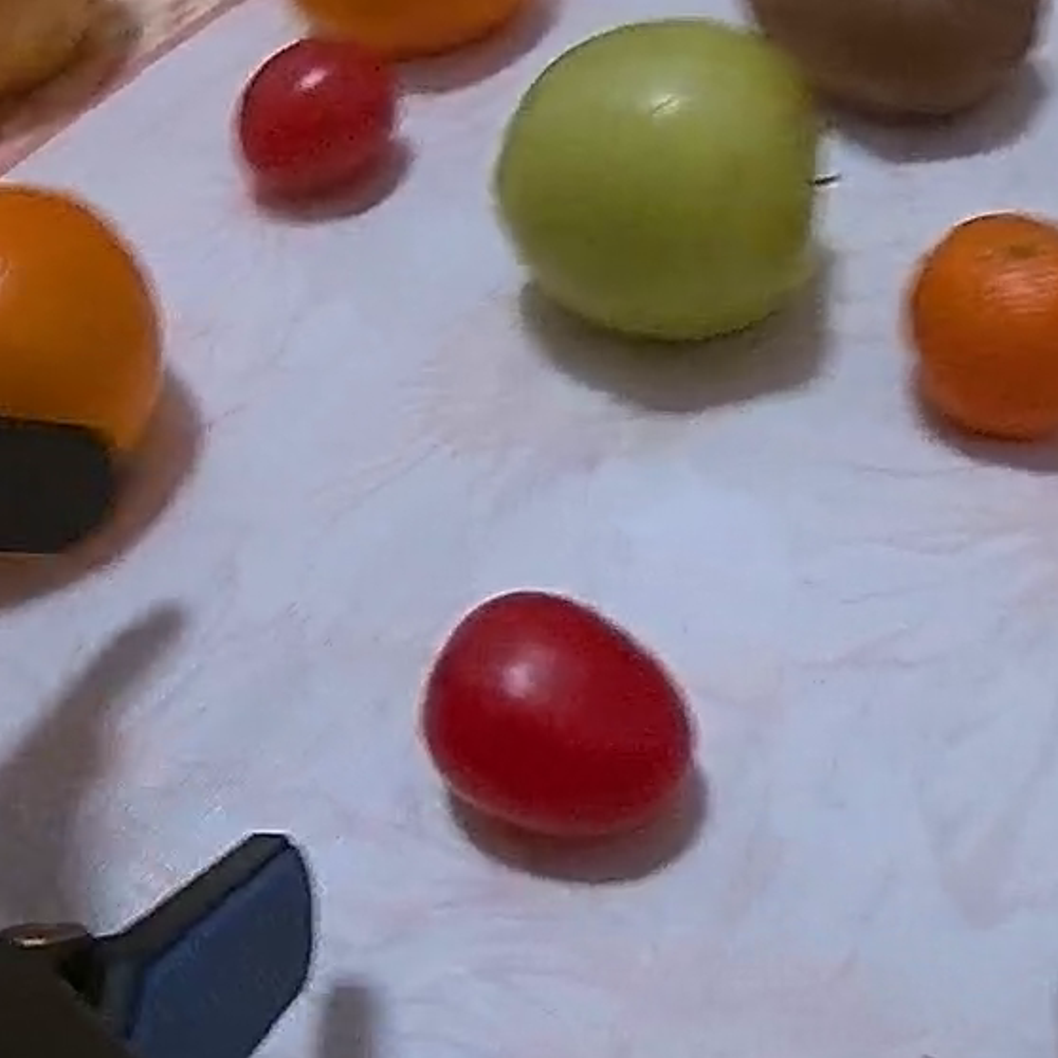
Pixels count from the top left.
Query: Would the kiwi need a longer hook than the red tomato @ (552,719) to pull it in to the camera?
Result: yes
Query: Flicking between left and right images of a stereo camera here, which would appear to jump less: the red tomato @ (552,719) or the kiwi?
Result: the kiwi
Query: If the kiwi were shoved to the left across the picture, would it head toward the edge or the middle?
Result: the middle
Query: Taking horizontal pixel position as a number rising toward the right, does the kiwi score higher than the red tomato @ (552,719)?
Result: yes
